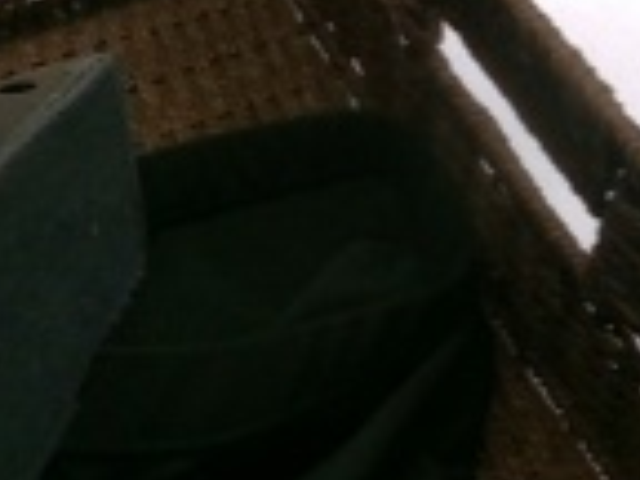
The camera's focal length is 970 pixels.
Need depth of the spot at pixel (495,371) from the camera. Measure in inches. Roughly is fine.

About 11 in.

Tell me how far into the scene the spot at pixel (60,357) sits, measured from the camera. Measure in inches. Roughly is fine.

About 4 in.

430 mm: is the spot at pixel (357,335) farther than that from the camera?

No.

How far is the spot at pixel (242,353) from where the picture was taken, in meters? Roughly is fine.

About 0.21 m.

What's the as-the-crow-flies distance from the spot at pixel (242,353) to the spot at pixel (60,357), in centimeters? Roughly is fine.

About 12 cm.

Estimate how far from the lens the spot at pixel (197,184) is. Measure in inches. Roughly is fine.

About 12 in.

